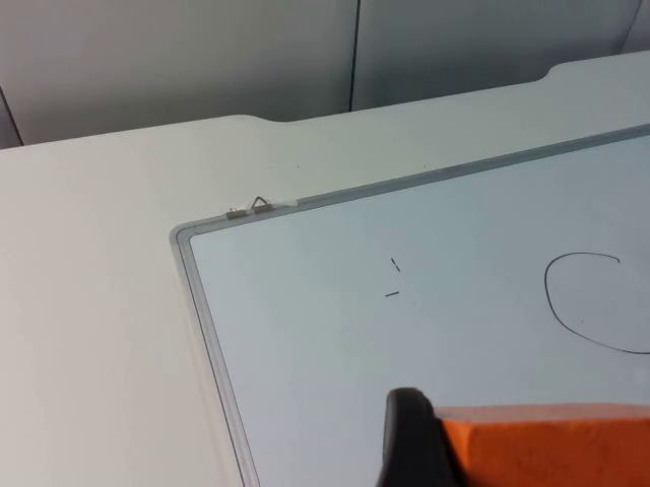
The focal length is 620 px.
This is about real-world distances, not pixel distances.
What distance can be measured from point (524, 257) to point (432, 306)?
0.358ft

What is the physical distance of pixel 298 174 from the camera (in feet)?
2.134

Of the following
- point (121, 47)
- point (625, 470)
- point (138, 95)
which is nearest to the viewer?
point (625, 470)

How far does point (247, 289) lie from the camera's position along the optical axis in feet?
1.745

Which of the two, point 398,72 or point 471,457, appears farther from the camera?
point 398,72

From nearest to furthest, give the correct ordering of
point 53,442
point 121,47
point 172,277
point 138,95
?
point 53,442, point 172,277, point 121,47, point 138,95

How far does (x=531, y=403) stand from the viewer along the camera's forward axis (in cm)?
46.4

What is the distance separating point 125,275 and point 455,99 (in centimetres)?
44.7

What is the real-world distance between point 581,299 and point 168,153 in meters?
0.432

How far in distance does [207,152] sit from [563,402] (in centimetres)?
42.6

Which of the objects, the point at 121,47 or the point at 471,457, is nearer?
the point at 471,457

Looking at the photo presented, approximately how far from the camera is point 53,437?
0.438m

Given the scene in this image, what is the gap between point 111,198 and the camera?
610 millimetres

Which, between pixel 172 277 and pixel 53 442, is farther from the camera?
pixel 172 277

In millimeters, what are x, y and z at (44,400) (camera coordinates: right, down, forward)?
(-206, 106, 457)

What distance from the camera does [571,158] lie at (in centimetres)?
67.5

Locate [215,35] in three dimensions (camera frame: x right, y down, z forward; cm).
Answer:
(-12.4, -24.3, 69.2)

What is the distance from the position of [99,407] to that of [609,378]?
0.383 meters

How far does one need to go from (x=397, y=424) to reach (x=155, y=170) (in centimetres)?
58.8

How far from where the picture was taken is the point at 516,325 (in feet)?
1.683

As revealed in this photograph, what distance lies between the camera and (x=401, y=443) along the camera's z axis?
0.296ft

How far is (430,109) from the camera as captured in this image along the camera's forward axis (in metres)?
0.744

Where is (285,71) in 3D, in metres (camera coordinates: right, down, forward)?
(-0.050, -0.220, 0.748)
